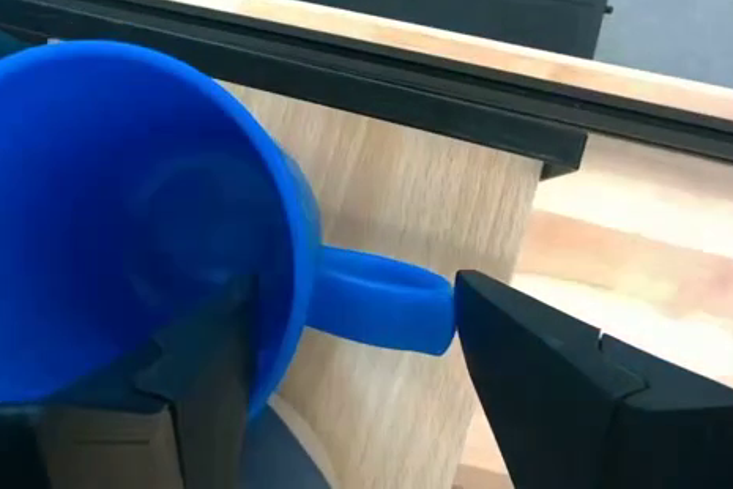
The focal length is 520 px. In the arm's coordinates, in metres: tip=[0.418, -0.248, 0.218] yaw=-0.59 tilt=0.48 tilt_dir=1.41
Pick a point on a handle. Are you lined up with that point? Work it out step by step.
Handle: pixel (382, 300)
Spot straight below the gripper: (376, 290)
Gap right in the picture ≈ 0.001 m
Gap up in the picture ≈ -0.003 m
Picture right, in the arm's axes = (cos(yaw), sin(yaw)) = (cos(-0.59), sin(-0.59)) = (0.831, -0.556)
Picture up, in the arm's axes = (-sin(yaw), cos(yaw)) = (0.556, 0.831)
Move = gap right × picture right + gap up × picture up = 0.001 × (0.831, -0.556) + (-0.003) × (0.556, 0.831) = (-0.001, -0.003) m
New position = tip + move = (0.418, -0.248) + (-0.001, -0.003) = (0.417, -0.251) m
Length of the move = √((-0.001)² + (-0.003)²) = 0.003 m
Lined up (within 0.02 m)? 0.003 < 0.02, so yes
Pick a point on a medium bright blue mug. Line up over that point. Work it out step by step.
Medium bright blue mug: pixel (95, 190)
Spot straight below the gripper: (376, 290)
Gap right in the picture ≈ -0.079 m
Gap up in the picture ≈ 0.024 m
Picture right, in the arm's axes = (cos(yaw), sin(yaw)) = (cos(-0.59), sin(-0.59)) = (0.831, -0.556)
Picture up, in the arm's axes = (-sin(yaw), cos(yaw)) = (0.556, 0.831)
Move = gap right × picture right + gap up × picture up = -0.079 × (0.831, -0.556) + 0.024 × (0.556, 0.831) = (-0.052, 0.064) m
New position = tip + move = (0.418, -0.248) + (-0.052, 0.064) = (0.366, -0.184) m
Length of the move = √((-0.052)² + 0.064²) = 0.082 m
Lined up before moving (within 0.02 m)? 0.082 ≥ 0.02, so no
